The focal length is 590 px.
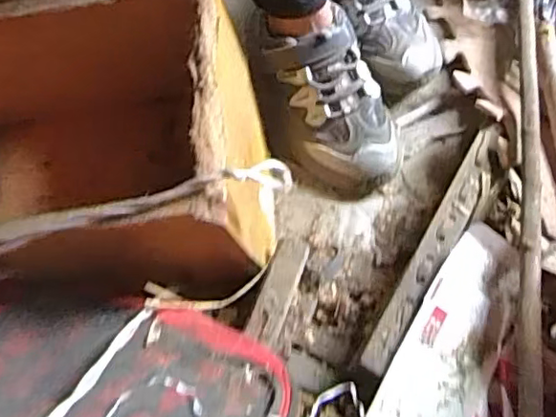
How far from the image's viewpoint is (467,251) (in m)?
0.49

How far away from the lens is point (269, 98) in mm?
640

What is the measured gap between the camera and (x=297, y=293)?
1.794 ft

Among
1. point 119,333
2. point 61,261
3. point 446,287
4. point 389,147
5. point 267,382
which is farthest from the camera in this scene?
point 389,147

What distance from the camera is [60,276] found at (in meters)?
0.52

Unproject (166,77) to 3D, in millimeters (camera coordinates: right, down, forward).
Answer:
(-111, -135, 617)

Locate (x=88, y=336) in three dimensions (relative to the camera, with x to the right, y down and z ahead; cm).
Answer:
(-13.6, 9.3, 45.9)

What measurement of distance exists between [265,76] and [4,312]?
0.33m

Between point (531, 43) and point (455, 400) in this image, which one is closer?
point (455, 400)

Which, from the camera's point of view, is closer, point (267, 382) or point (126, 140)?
point (267, 382)

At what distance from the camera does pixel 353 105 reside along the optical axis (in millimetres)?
594

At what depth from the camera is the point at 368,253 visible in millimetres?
585

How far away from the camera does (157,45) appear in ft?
2.04

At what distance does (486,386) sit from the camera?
0.44 metres

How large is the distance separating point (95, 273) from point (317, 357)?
203 mm

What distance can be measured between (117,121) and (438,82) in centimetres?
35.3

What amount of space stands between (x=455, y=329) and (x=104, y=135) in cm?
39.5

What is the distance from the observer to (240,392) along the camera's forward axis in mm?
387

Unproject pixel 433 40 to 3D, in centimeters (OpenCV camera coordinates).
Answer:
(18.0, -19.3, 65.2)

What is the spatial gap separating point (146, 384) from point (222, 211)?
4.82 inches

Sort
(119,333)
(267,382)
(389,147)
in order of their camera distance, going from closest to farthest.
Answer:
(267,382) → (119,333) → (389,147)

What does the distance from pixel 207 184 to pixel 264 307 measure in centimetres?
14.3

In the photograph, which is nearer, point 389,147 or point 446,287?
point 446,287
